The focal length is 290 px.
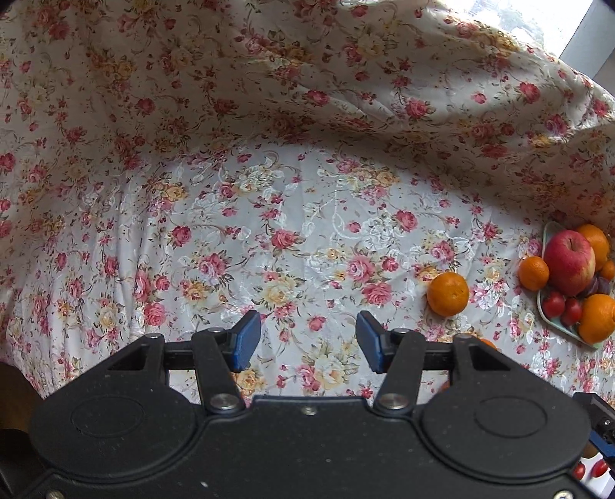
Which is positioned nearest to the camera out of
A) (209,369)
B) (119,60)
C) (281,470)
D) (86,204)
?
(281,470)

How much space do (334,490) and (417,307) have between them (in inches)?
10.12

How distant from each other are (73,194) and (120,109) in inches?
5.70

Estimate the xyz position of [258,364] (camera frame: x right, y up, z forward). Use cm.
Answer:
(-4.8, -10.7, 24.9)

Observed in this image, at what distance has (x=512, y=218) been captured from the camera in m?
0.308

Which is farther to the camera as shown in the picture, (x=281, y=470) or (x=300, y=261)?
(x=300, y=261)

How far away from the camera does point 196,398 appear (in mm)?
235

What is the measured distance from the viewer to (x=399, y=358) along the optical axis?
0.080m

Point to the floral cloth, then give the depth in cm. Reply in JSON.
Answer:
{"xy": [269, 96], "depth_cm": 28.9}

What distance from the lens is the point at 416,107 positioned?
0.856ft

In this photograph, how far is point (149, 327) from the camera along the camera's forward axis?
25.1cm

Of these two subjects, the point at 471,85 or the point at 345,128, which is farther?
the point at 345,128

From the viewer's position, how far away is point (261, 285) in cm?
27.6

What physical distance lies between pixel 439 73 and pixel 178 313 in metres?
0.370

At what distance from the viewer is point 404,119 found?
0.890ft

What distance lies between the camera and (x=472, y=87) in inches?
8.97

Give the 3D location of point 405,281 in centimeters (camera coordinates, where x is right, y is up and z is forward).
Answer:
(9.7, -3.2, 27.9)

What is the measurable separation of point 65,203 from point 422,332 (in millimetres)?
498
